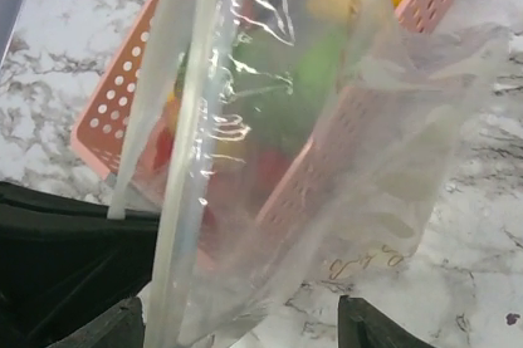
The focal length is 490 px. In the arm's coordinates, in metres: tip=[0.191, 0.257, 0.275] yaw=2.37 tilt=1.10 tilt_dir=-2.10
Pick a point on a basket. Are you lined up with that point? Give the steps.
Basket: pixel (97, 136)
Going straight down, the gripper lands at: (404, 321)
Error right in the image ≈ -0.254 m
Error up in the image ≈ 0.175 m
Image right, in the arm's axes = (cos(yaw), sin(yaw)) = (cos(2.37), sin(2.37)) = (-0.717, 0.697)
Image up, in the arm's axes = (-sin(yaw), cos(yaw)) = (-0.697, -0.717)
Move = error right × image right + error up × image up = -0.254 × (-0.717, 0.697) + 0.175 × (-0.697, -0.717) = (0.060, -0.303) m
New position = tip + move = (0.191, 0.257) + (0.060, -0.303) = (0.251, -0.046) m
Length of the move = √(0.060² + (-0.303)²) = 0.309 m
Lined up (within 0.02 m)? 0.309 ≥ 0.02, so no
